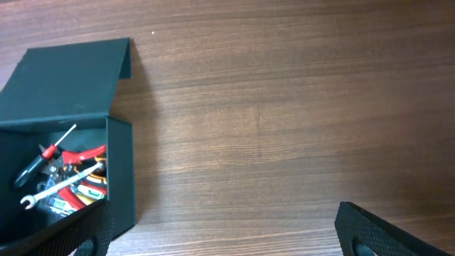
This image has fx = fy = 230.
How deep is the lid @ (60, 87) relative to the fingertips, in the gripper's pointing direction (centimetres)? 29.3 centimetres
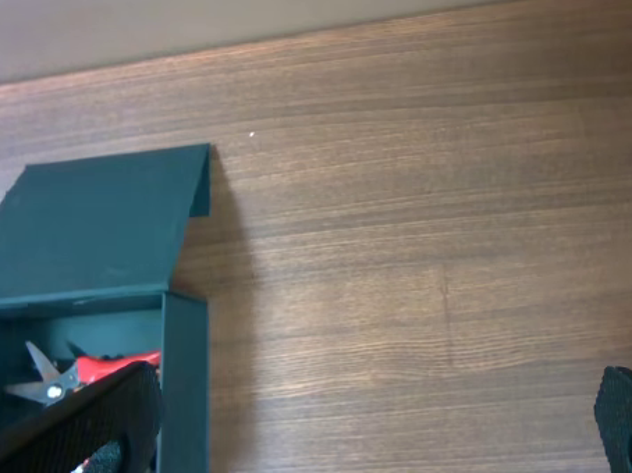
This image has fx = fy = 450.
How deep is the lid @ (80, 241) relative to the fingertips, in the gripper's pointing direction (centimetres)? 28.0 centimetres
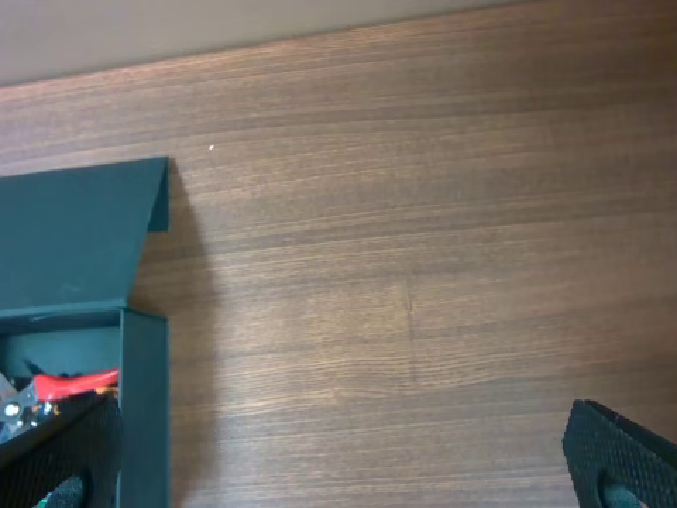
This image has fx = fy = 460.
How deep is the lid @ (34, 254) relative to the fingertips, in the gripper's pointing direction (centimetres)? 28.4 centimetres
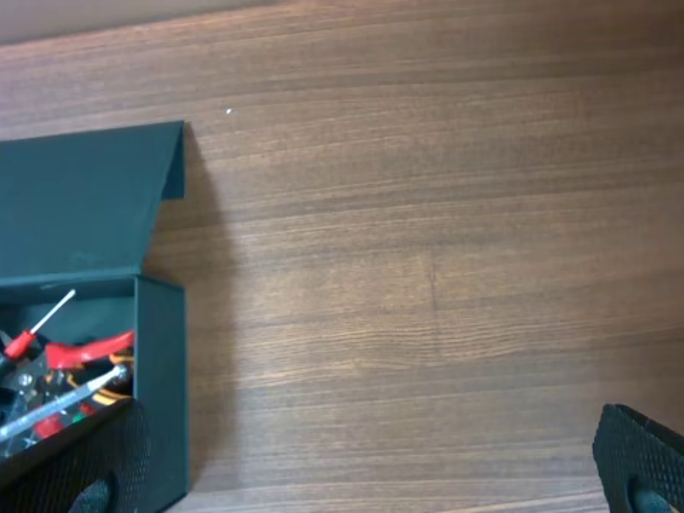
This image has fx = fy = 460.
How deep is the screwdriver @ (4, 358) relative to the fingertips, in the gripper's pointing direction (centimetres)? 24.5 centimetres
